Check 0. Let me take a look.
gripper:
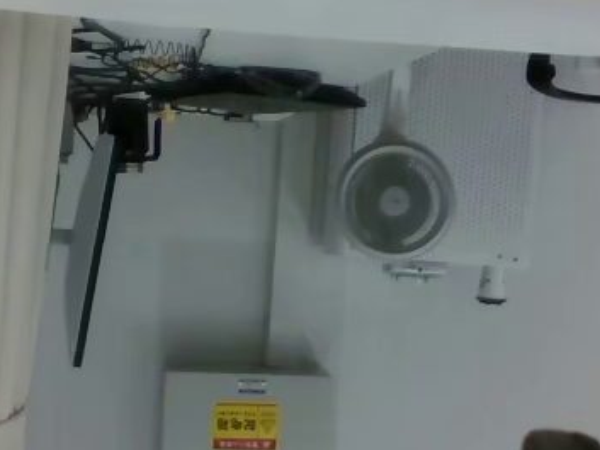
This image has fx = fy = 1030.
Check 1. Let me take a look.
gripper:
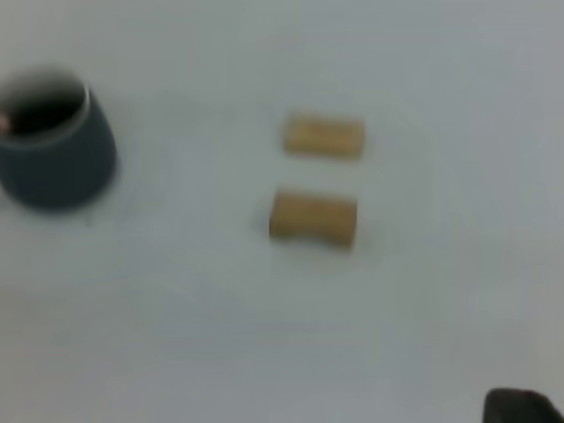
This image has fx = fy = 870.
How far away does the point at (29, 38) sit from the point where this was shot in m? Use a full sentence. The estimated depth of the point at (29, 38) from the camera is 0.77 m.
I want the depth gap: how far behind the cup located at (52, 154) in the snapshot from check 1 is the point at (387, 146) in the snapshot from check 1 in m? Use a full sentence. Along the optical axis, the point at (387, 146) in the snapshot from check 1 lies beyond the cup located at (52, 154) in the snapshot from check 1 by 0.10 m.
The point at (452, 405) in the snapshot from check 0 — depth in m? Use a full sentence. The camera is separated from the point at (452, 405) in the snapshot from check 0 by 2.73 m.
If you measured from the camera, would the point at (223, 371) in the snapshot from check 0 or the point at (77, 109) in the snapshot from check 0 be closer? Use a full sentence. Measured from the camera, the closer of the point at (223, 371) in the snapshot from check 0 and the point at (77, 109) in the snapshot from check 0 is the point at (77, 109) in the snapshot from check 0.
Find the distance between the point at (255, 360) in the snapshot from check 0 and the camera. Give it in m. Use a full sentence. The z-distance from the camera to the point at (255, 360) in the snapshot from check 0 is 2.64 m.
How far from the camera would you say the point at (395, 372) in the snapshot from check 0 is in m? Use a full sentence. The camera is separated from the point at (395, 372) in the snapshot from check 0 by 2.71 m.
